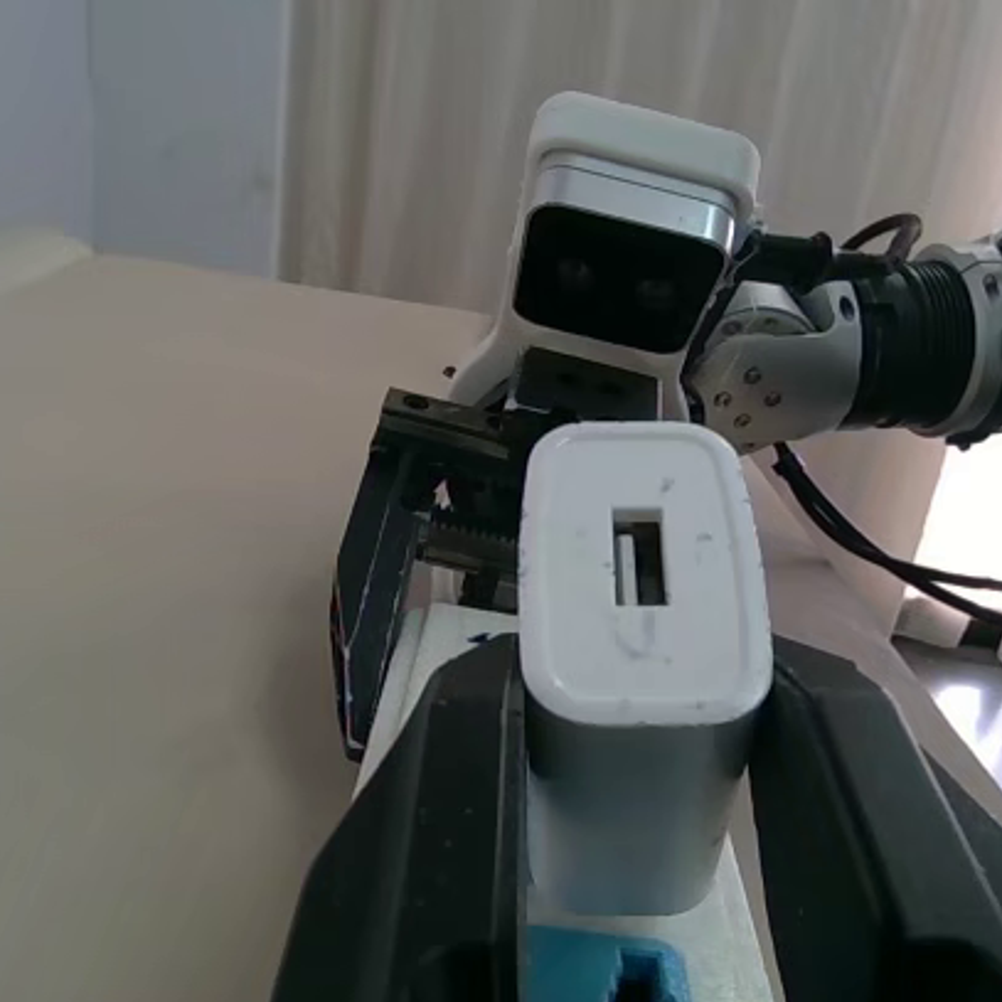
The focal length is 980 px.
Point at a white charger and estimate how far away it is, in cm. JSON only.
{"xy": [643, 589], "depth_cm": 9.6}
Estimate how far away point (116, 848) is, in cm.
17.1
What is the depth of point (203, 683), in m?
0.220
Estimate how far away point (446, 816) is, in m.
0.070
